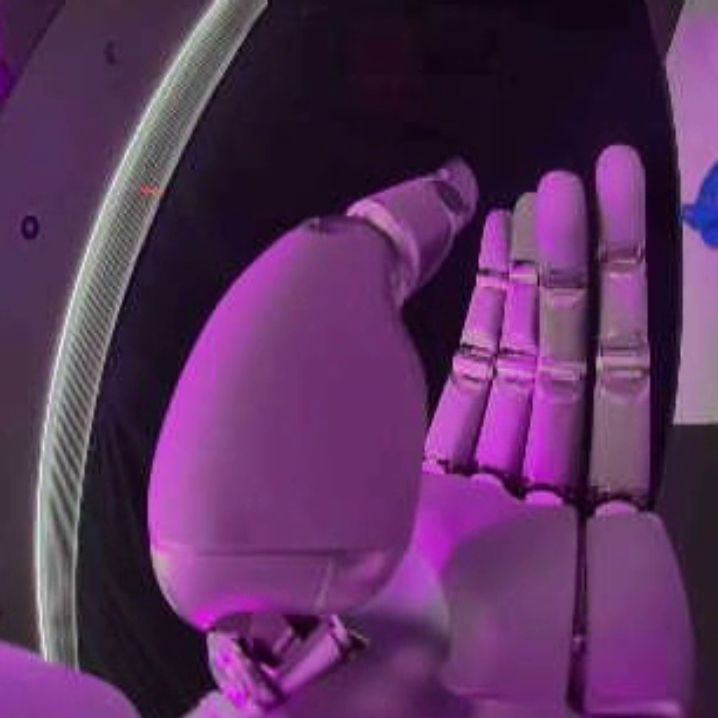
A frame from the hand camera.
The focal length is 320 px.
The surface at (177, 48) is how far from the surface at (212, 217)?
=> Straight line: 90.4cm.
Can you measure the surface at (191, 212) to the surface at (676, 90)?
=> Around 146.4cm.
Camera-wise, the surface at (127, 224) or the surface at (676, 90), which is closer?
=> I'd say the surface at (676, 90).
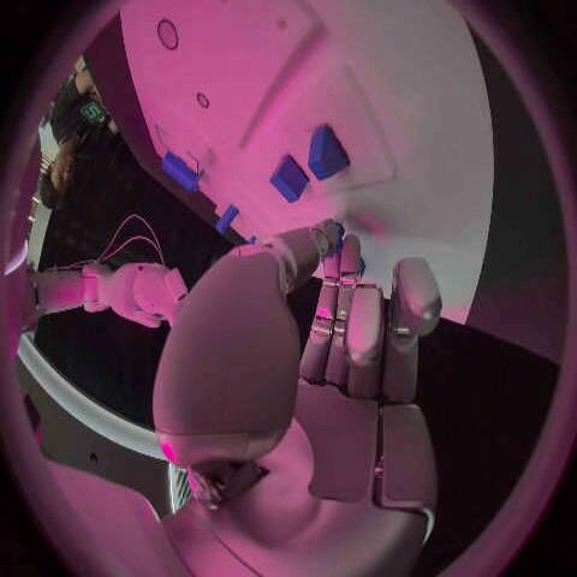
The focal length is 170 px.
The surface at (358, 172) is how far from the surface at (321, 158)?
=> Straight line: 2.6cm.
Can you measure the surface at (351, 230) to the surface at (302, 106)?
=> Around 9.0cm.
Camera-wise, the surface at (302, 106) or the surface at (351, 230), which is closer?
=> I'd say the surface at (302, 106).
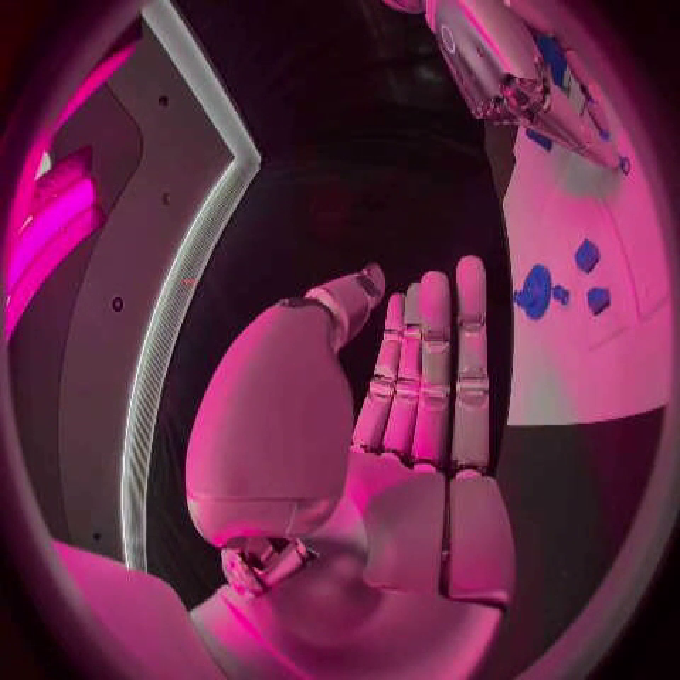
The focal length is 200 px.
The surface at (252, 218) is how far from the surface at (228, 278)?
=> Straight line: 38.9cm.
Can you measure the surface at (184, 230) to the surface at (227, 240)?
=> Around 38.9cm.
Camera-wise, the surface at (255, 165) or the surface at (227, 240), which is closer?
=> I'd say the surface at (227, 240).
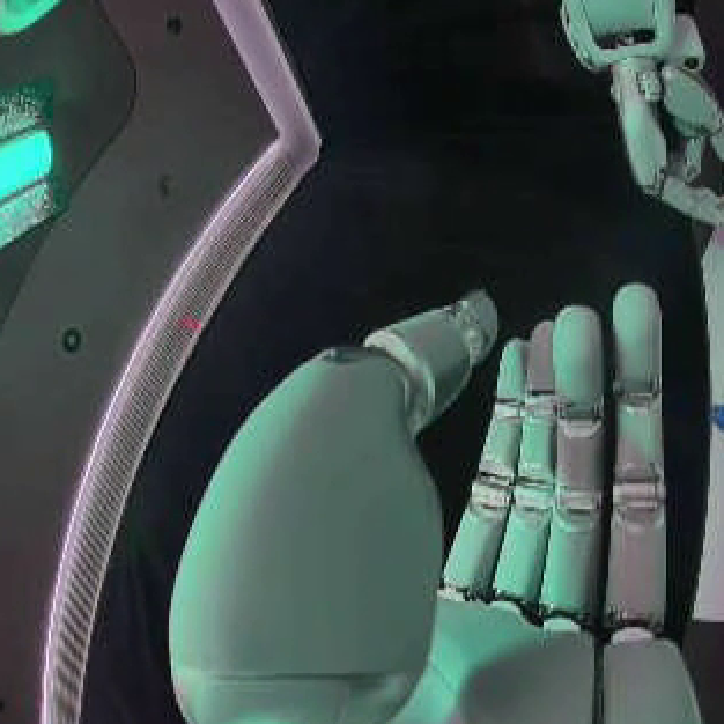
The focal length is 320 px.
The surface at (176, 287) is how far from the surface at (151, 324)?
=> Straight line: 18.9cm.
Can you measure the surface at (292, 89) to the surface at (237, 271)?
=> Around 103.4cm.
